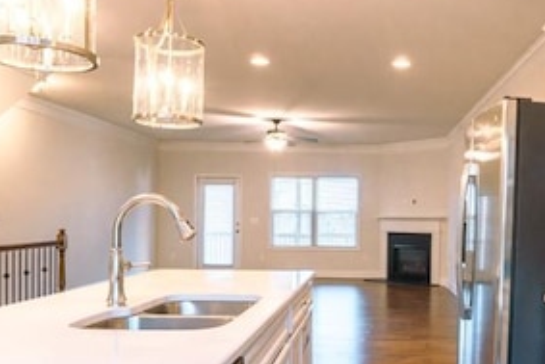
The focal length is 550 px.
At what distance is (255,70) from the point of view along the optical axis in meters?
5.58

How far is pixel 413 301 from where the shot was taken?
749 centimetres

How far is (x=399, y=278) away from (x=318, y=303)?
2.97 meters

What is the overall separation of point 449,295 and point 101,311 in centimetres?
694

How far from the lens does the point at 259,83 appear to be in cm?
612

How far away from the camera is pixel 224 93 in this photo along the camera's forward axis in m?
6.65

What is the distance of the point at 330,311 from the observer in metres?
6.79

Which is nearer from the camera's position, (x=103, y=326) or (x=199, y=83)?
(x=103, y=326)

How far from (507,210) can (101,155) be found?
7531 mm

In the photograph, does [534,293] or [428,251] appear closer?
[534,293]

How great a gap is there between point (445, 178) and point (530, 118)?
7.41 meters

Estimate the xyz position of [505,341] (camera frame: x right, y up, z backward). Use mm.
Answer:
(1030, -709, -2227)

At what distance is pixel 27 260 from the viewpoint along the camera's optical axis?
711cm

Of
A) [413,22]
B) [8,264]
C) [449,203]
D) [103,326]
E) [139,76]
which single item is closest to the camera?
[103,326]

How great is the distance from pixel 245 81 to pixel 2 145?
278cm

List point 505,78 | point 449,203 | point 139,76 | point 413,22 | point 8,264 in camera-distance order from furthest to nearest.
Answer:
point 449,203, point 8,264, point 505,78, point 413,22, point 139,76

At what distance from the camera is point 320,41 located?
4538mm

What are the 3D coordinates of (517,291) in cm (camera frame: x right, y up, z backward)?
(107, -48, -222)

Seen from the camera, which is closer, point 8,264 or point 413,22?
point 413,22

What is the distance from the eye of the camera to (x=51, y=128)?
7727 mm

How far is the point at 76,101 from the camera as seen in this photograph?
7506 mm

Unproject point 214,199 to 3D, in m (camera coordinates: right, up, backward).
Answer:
(-0.99, -0.37, -11.01)

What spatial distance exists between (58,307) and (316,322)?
4280 millimetres
